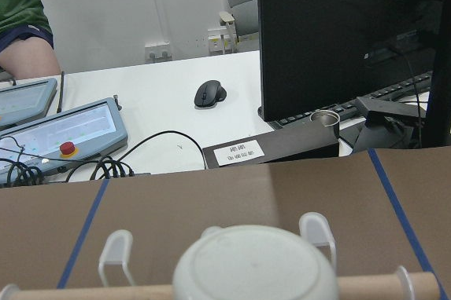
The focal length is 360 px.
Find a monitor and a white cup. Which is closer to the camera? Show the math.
Monitor: pixel (345, 0), depth ~ 50.2 cm
White cup: pixel (238, 268), depth ~ 15.0 cm
Comparison: 15.0 < 50.2
Answer: white cup
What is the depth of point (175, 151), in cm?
77.8
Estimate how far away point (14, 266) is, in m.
0.446
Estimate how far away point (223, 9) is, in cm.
231.9
